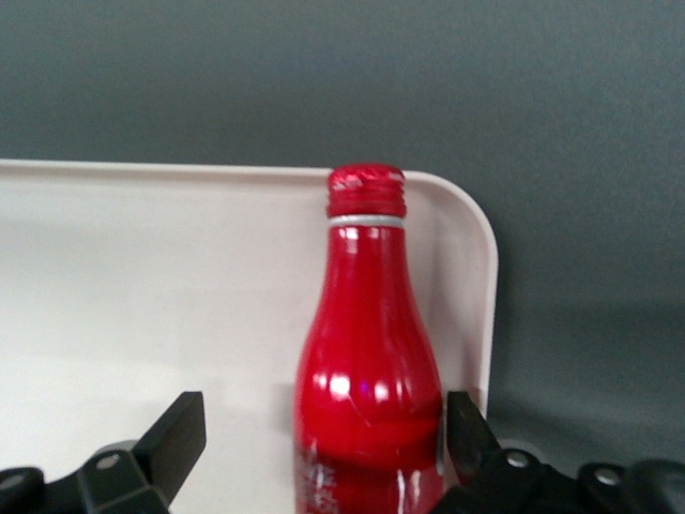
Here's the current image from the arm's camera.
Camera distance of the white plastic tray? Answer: 20.2 centimeters
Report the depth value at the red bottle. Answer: 12.8 centimeters
